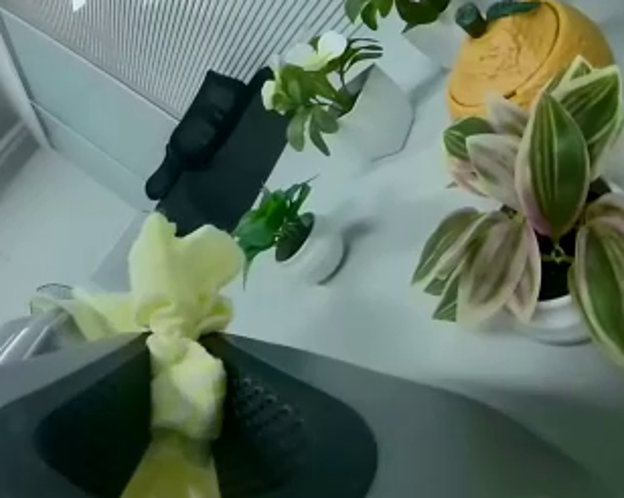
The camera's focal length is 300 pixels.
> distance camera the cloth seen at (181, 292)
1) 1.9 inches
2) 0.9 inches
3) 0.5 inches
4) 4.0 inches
4) 4.0 inches
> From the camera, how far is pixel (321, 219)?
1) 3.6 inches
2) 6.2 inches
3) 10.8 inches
3) 10.8 inches
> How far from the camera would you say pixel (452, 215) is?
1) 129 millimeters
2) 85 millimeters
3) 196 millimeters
1) 129 millimeters
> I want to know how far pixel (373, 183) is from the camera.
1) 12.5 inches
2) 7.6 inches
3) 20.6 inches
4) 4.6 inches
1) 12.5 inches
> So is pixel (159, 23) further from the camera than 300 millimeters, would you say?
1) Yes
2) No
1) Yes
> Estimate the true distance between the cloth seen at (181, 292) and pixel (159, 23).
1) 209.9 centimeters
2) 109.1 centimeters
2) 109.1 centimeters
